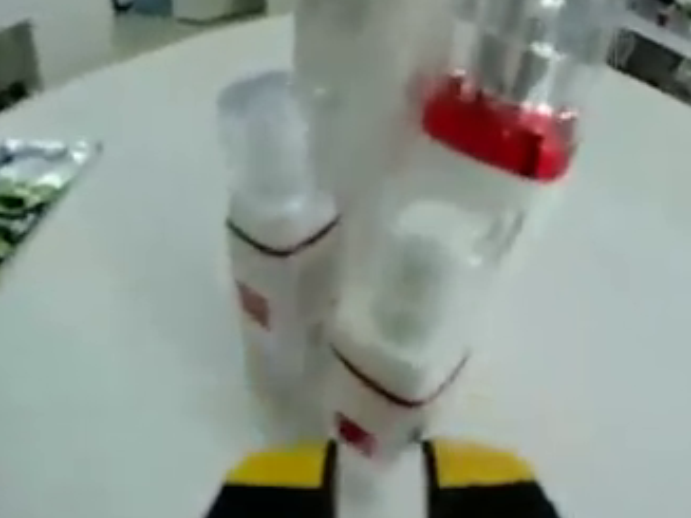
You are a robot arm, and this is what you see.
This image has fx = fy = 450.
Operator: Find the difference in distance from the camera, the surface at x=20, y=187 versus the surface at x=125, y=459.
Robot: 11.6 cm.
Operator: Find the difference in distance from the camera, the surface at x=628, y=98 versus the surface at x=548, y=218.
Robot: 25.7 cm.
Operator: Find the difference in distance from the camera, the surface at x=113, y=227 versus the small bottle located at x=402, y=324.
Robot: 15.5 cm.
